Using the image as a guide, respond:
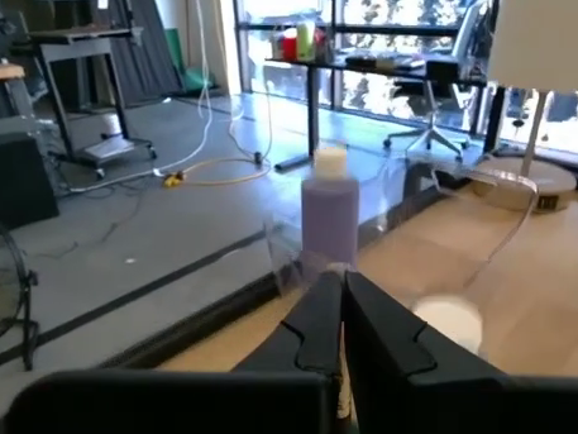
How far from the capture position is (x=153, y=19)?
176.16 inches

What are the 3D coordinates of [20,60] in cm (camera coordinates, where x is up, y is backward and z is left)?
(109.1, -287.3, 186.5)

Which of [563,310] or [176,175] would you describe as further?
[176,175]

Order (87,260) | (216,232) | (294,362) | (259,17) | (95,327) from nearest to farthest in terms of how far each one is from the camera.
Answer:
(294,362), (95,327), (87,260), (216,232), (259,17)

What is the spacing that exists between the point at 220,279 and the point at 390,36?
2842 mm

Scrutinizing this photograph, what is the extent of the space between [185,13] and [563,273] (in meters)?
5.18

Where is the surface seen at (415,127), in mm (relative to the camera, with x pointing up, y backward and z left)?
(789, -3570, -1113)

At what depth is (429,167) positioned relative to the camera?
645mm

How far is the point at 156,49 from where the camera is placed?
4.60 meters

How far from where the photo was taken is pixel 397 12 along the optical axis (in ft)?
11.47

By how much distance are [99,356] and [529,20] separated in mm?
1573

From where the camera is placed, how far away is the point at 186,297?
1752 millimetres

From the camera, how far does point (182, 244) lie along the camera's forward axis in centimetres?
213.3

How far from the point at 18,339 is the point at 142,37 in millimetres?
3828

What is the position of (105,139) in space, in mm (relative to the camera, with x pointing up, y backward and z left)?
(623, -3337, 1482)

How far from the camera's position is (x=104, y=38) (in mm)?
2921

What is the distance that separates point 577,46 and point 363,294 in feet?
1.81

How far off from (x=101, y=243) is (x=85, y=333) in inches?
27.57

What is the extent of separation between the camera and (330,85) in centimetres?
418.2

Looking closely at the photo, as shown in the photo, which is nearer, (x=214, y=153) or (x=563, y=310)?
(x=563, y=310)

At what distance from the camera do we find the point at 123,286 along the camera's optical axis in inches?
72.00

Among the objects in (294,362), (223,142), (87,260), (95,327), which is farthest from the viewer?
(223,142)

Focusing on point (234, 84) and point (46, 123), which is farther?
point (234, 84)
